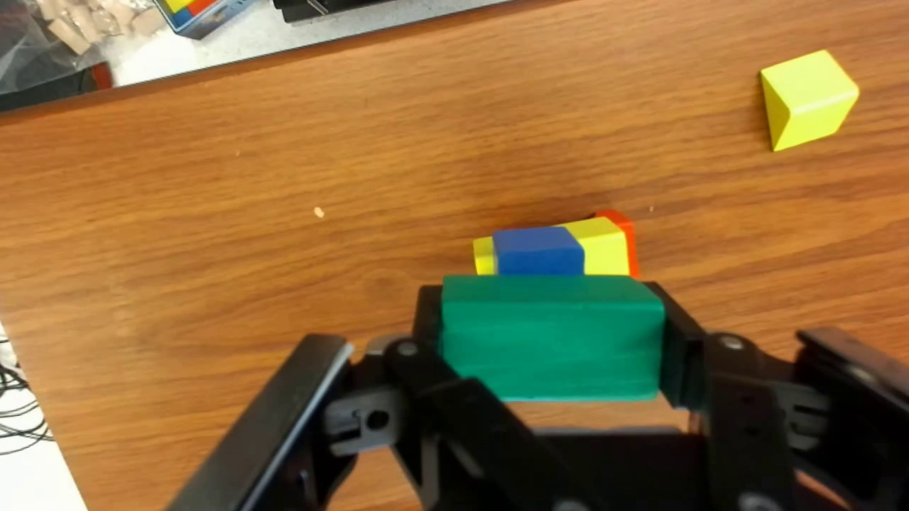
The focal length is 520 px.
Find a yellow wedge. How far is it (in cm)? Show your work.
Location: (809, 101)
Endpoints: (797, 57), (821, 138)
Size in the image = sqrt((821 - 797)**2 + (138 - 57)**2) = 84 px
Physical size ~ 3.9 cm
Depth = focal length * physical size / size in the image = 520 * 3.9 / 84 = 24.1 cm
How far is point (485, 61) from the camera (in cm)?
24.3
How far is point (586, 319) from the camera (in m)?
0.14
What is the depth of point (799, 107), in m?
0.23
